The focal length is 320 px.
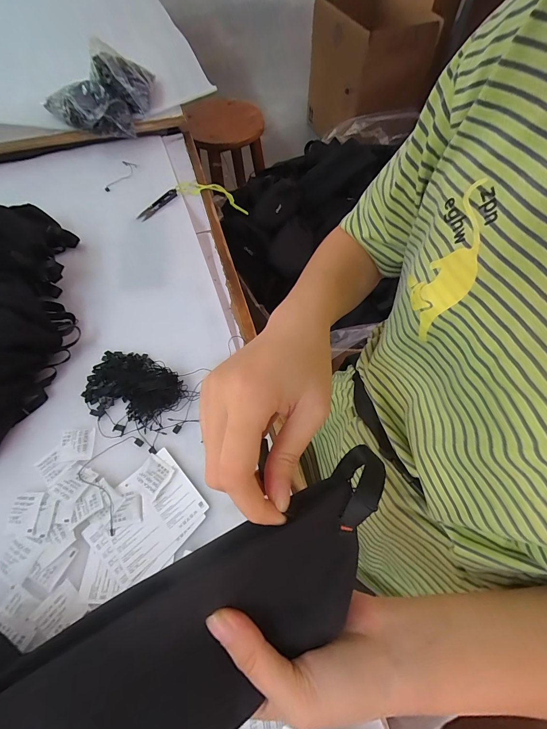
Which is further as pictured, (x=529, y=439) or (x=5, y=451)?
(x=5, y=451)

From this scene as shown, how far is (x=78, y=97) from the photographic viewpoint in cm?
57.5

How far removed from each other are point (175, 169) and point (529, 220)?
26.85 inches

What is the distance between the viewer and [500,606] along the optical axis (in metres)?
0.222

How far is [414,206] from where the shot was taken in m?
0.256

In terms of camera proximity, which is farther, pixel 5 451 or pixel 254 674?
pixel 5 451

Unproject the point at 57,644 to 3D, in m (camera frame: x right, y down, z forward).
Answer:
(-0.102, 0.132, 0.152)

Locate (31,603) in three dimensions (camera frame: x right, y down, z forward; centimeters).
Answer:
(-23.4, 23.1, 31.1)

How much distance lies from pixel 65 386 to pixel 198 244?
30.2cm

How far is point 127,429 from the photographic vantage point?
396mm

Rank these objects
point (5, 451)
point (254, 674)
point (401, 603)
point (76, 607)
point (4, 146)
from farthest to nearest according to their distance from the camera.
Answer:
point (4, 146)
point (5, 451)
point (76, 607)
point (401, 603)
point (254, 674)

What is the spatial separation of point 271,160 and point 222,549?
2.333m

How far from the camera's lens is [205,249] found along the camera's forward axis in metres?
0.550

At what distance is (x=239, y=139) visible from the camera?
1020mm

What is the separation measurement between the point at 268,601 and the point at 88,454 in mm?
299

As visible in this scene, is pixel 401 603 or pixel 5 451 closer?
pixel 401 603

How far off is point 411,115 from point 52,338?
3.585ft

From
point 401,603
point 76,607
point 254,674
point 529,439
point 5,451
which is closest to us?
point 254,674

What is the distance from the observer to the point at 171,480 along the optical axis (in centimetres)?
36.3

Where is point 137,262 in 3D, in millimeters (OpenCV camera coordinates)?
(-216, -161, 507)

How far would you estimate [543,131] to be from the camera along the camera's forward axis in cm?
16.6

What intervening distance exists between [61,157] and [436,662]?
0.907 meters

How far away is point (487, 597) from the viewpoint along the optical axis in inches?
8.99
